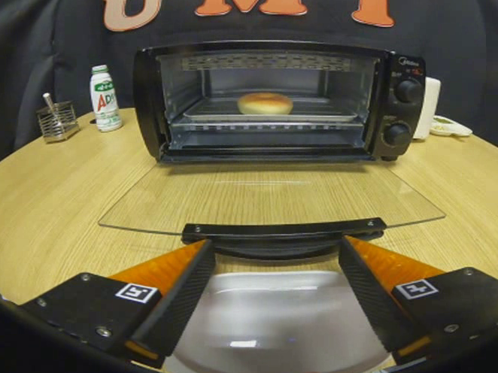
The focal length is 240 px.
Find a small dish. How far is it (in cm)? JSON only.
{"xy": [451, 126], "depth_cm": 52.4}
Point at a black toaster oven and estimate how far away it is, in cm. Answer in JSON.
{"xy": [397, 104], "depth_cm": 28.0}
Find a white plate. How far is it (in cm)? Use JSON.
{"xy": [277, 322], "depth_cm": 11.9}
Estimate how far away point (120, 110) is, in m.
0.70
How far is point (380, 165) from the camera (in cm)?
35.7
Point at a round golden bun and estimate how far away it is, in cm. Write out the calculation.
Pixel: (265, 103)
Edge pixels: (237, 104), (293, 104)
Span in pixels = 293 - 237 = 56 px
Real span ~ 7.8 cm
Depth = focal length * real span / span in pixels = 240 * 7.8 / 56 = 33.4 cm
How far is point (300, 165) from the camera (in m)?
0.35
